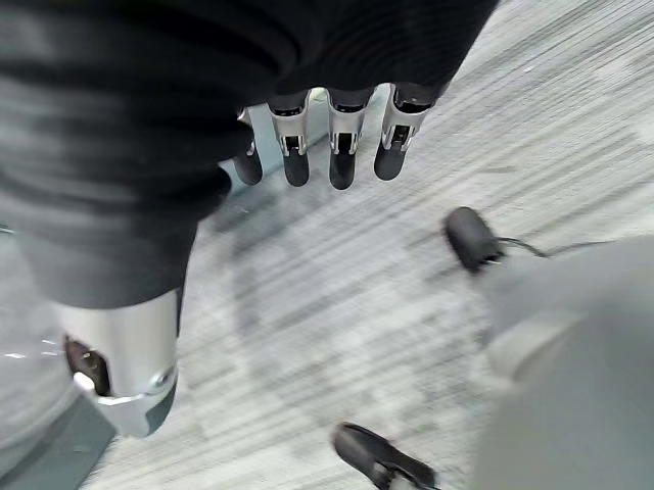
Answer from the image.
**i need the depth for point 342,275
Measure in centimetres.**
Somewhere near 60.3cm.

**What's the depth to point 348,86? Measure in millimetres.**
Looks like 78mm.

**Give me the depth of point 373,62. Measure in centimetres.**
Close to 7.1cm.

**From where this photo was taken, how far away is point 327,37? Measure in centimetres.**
Estimated at 6.0cm.

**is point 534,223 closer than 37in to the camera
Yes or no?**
Yes

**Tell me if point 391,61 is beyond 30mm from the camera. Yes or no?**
Yes

